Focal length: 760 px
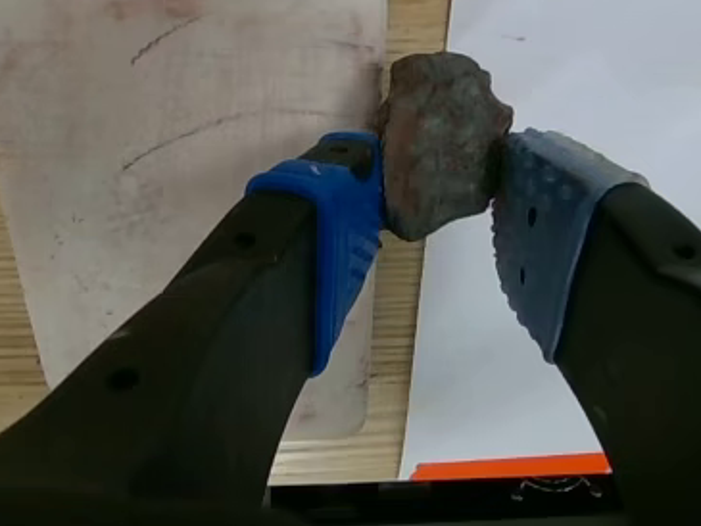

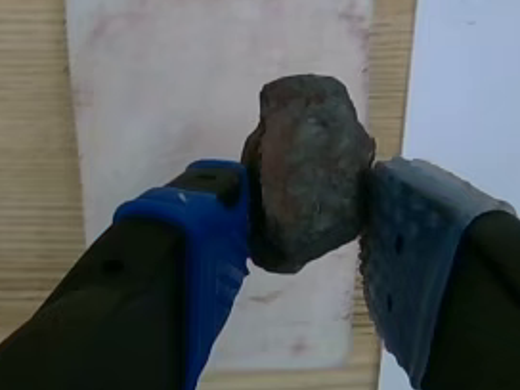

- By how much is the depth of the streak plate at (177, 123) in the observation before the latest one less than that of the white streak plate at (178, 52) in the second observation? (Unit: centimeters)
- 3.7 centimeters
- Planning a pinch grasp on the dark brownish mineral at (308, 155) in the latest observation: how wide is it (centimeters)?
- 2.1 centimeters
